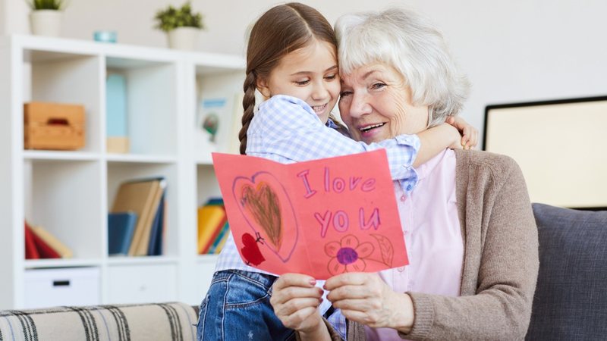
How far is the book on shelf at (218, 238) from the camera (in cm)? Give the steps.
Opposite edges: (228, 223), (208, 254)
Physical span: about 17.0 cm
Apparent span = sqrt((228 - 208)^2 + (254 - 223)^2) = 37 px
Focal length: about 860 px
Depth = focal length * physical span / apparent span = 860 * 17.0 / 37 = 395.1 cm
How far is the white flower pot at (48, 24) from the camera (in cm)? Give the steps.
Opposite edges: (30, 23), (61, 23)
Physical span: about 13.1 cm
Apparent span = 61 - 30 = 31 px
Depth = focal length * physical span / apparent span = 860 * 13.1 / 31 = 363.4 cm
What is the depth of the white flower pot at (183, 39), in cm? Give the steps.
Opposite edges: (167, 39), (198, 39)
Physical span: about 14.5 cm
Apparent span = 198 - 167 = 31 px
Depth = focal length * physical span / apparent span = 860 * 14.5 / 31 = 402.3 cm
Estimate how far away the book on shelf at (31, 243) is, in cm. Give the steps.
Opposite edges: (27, 223), (27, 259)
Physical span: about 14.5 cm
Apparent span = 259 - 223 = 36 px
Depth = focal length * physical span / apparent span = 860 * 14.5 / 36 = 346.4 cm
